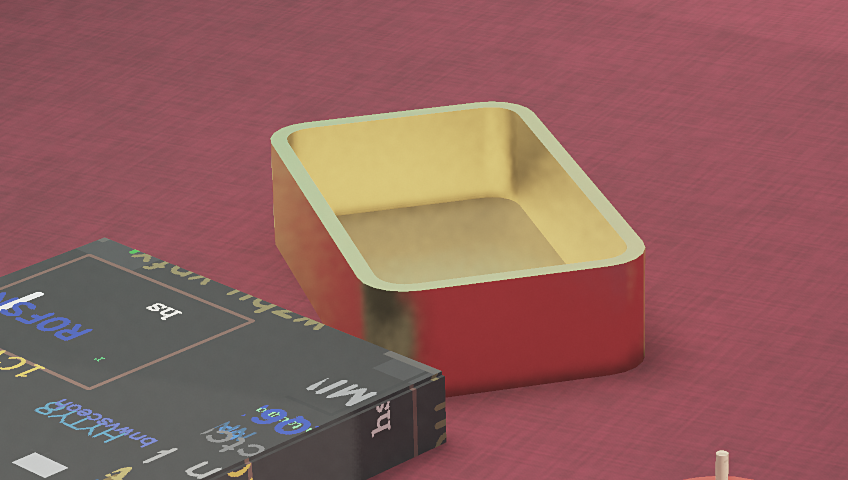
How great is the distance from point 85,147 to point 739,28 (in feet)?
0.730

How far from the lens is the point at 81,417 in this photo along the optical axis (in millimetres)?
858

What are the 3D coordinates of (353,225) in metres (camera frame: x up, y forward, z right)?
(0.004, 1.005, -0.020)

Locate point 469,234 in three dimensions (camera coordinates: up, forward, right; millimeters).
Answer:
(2, 997, 13)

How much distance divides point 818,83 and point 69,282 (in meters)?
0.283

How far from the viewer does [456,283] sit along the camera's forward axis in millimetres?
898

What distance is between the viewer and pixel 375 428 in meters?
0.864

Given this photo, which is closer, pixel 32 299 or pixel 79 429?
pixel 79 429

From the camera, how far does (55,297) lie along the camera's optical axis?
92.4 cm

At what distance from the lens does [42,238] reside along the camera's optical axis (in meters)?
1.010

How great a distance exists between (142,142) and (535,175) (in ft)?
0.461

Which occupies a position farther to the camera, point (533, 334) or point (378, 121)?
point (378, 121)

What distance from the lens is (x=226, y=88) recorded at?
111.7 cm

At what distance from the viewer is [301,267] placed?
38.20 inches

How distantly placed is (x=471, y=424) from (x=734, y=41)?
0.289m

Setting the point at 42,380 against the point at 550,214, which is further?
the point at 550,214

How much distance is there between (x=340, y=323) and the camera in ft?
3.051
